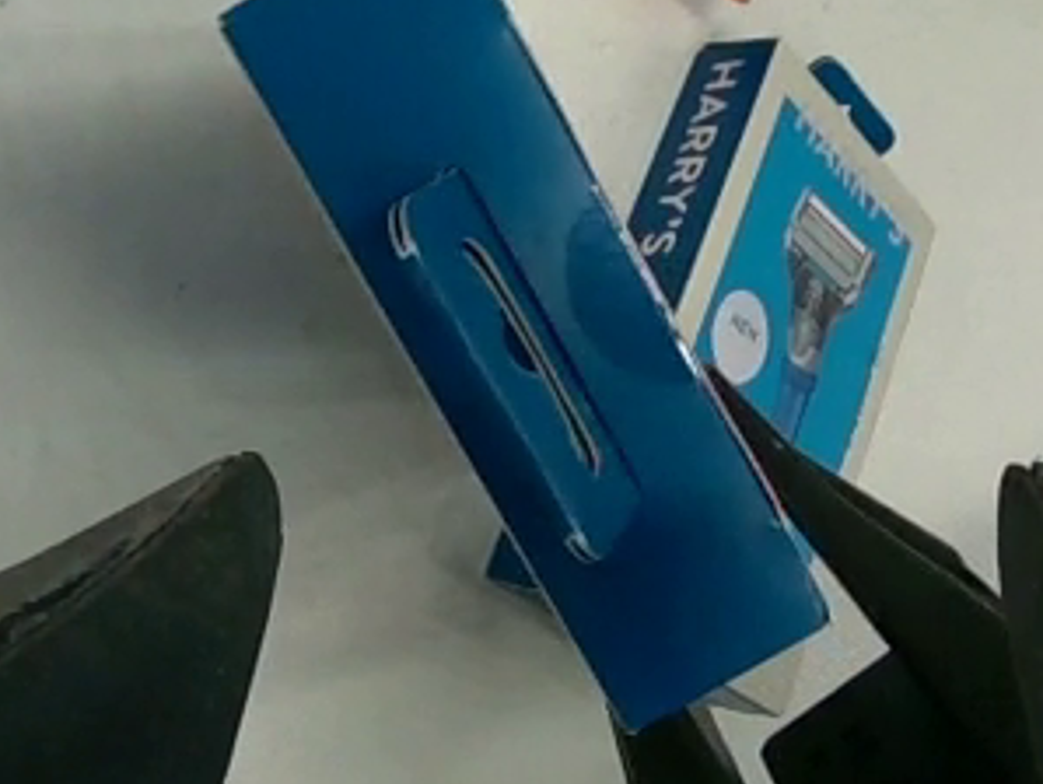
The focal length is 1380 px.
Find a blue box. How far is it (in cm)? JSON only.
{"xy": [390, 64], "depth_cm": 17.9}
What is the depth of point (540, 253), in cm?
18.2
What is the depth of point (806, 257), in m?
0.447
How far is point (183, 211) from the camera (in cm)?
31.5
